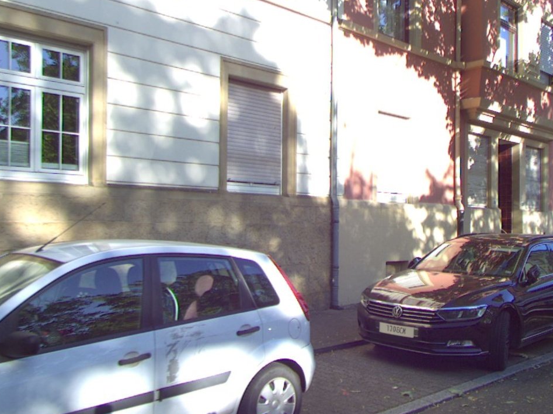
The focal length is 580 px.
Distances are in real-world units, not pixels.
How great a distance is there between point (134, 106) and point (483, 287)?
16.2ft

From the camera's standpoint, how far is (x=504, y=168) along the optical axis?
15.7 meters

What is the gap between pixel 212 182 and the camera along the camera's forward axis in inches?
338

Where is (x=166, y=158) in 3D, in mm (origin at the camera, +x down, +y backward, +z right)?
(-650, -8113, -1525)

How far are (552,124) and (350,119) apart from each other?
7846 mm

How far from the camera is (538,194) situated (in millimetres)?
15959

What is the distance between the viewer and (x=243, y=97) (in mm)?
9251

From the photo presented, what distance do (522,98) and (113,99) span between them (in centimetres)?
1064

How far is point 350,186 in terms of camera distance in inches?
419

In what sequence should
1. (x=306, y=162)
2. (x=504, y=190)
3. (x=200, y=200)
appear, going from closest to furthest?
(x=200, y=200) < (x=306, y=162) < (x=504, y=190)

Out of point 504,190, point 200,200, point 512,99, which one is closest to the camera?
point 200,200

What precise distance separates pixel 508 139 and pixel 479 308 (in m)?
10.5

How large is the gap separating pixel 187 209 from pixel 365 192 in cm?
405

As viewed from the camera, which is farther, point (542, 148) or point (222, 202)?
point (542, 148)

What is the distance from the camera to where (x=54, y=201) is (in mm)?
6947

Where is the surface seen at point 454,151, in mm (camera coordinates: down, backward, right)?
(-1192, -13044, 4005)

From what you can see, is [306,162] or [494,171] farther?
[494,171]

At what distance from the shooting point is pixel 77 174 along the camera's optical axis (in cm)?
746

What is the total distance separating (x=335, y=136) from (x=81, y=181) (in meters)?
4.58

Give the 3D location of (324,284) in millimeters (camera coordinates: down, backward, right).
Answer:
(1304, -10038, 838)

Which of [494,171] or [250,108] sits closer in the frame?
[250,108]

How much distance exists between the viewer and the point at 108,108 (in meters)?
7.54

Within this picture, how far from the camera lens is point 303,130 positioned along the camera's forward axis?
9883mm
